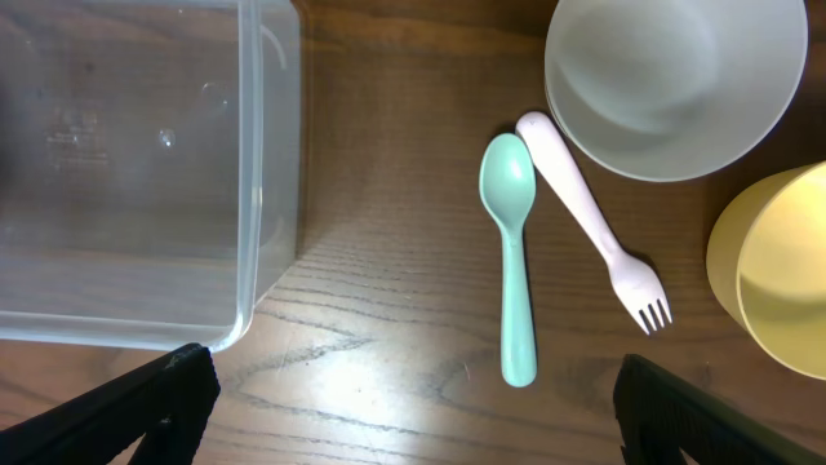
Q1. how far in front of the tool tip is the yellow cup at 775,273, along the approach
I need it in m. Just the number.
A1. 0.149

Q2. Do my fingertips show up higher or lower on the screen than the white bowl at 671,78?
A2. Lower

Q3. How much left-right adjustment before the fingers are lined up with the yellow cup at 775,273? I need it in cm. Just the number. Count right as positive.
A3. +22.2

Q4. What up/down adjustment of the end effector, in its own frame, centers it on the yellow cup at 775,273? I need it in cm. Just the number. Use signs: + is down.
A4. +5.7

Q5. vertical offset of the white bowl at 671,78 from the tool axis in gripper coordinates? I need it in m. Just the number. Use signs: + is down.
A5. -0.052

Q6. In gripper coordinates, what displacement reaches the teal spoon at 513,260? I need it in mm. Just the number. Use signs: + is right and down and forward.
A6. (+64, +54, +159)

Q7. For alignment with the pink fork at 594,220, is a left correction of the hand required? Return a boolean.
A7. False

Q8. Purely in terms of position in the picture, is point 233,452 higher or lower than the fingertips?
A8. Lower

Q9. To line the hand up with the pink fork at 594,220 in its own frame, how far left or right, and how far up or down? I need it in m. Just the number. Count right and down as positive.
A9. (+0.112, +0.029)

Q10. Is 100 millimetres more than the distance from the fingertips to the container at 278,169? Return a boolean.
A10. False

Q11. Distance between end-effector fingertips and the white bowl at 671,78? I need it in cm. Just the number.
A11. 24.4

